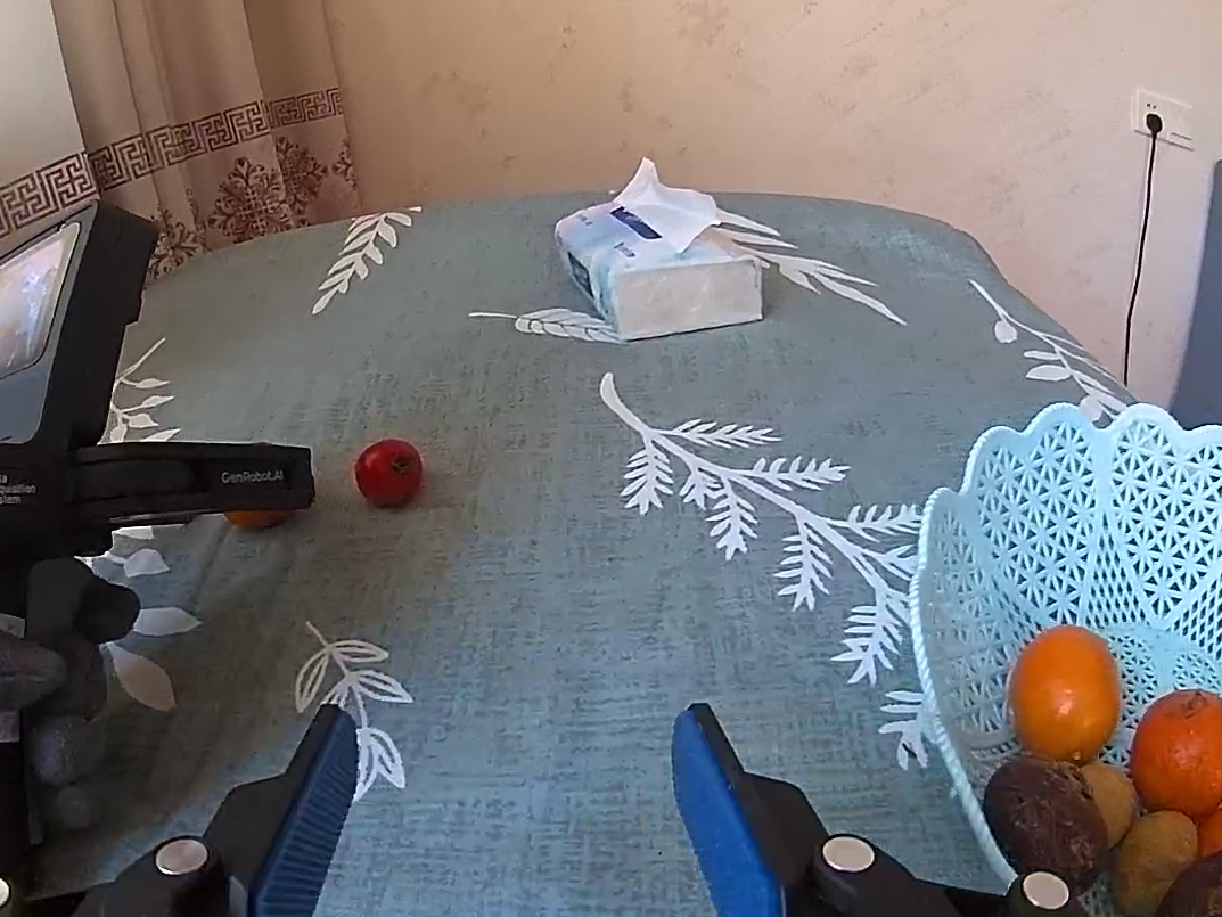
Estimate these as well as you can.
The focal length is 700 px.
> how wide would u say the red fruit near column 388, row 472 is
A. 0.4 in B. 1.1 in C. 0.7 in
B
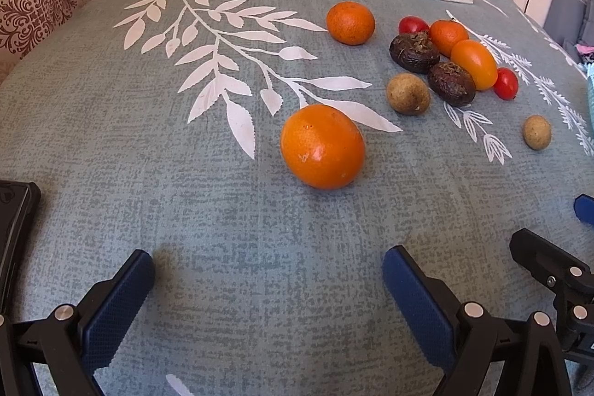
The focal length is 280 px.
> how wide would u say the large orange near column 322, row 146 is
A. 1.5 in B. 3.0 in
A
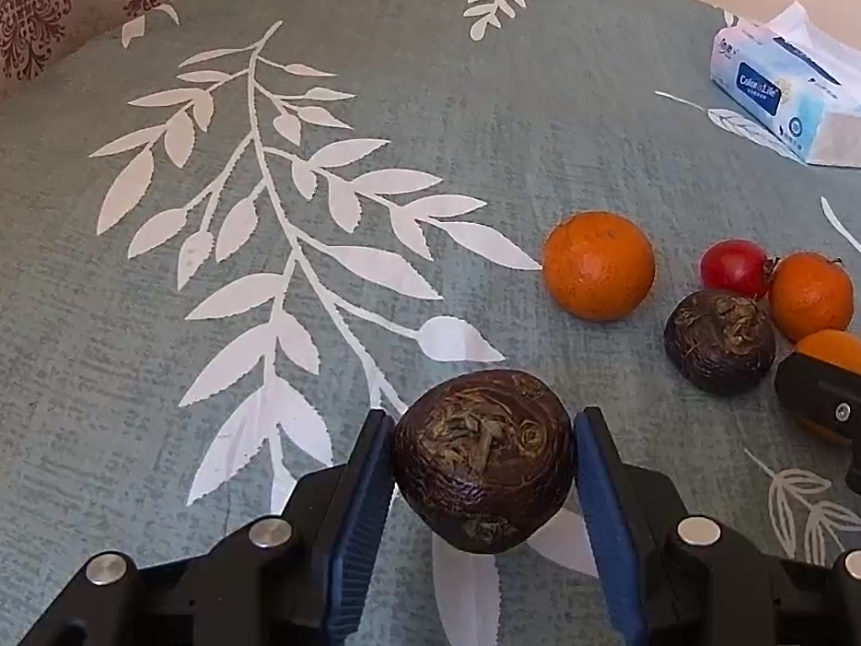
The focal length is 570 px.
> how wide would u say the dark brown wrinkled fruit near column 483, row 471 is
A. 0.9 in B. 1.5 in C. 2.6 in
B
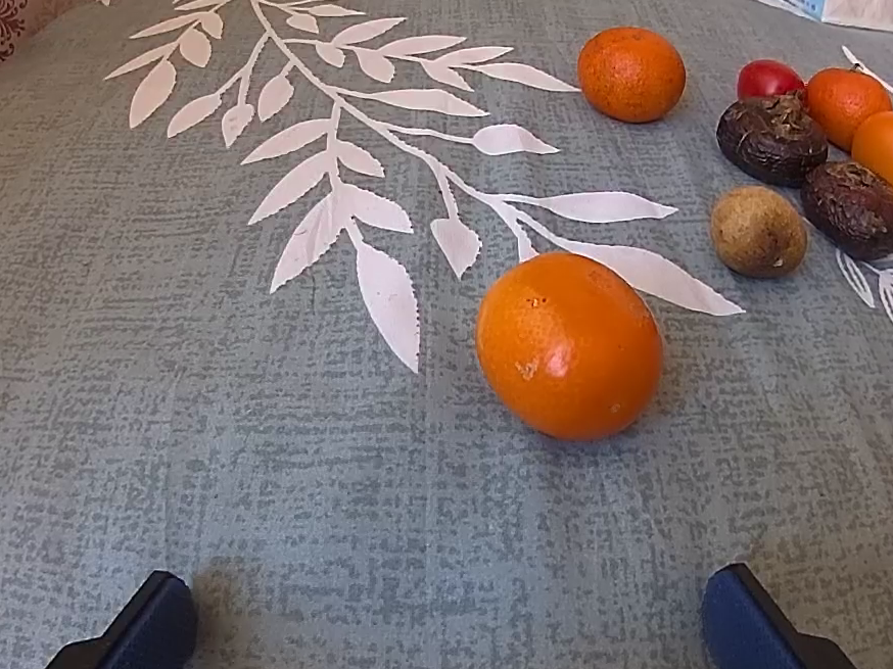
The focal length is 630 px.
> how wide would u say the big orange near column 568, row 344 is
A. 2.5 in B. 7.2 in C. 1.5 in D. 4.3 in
C
